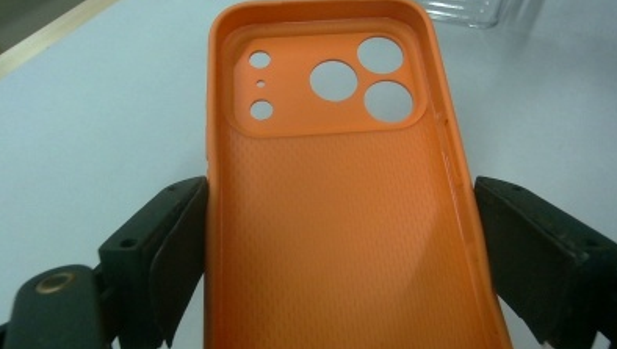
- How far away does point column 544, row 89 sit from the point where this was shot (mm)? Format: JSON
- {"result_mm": 190}
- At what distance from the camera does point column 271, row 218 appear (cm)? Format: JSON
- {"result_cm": 9.2}
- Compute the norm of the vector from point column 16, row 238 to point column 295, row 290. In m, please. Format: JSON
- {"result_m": 0.194}
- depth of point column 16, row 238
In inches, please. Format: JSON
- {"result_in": 7.5}
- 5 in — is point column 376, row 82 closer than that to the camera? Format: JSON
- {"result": true}
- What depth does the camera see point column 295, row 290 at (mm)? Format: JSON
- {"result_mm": 86}
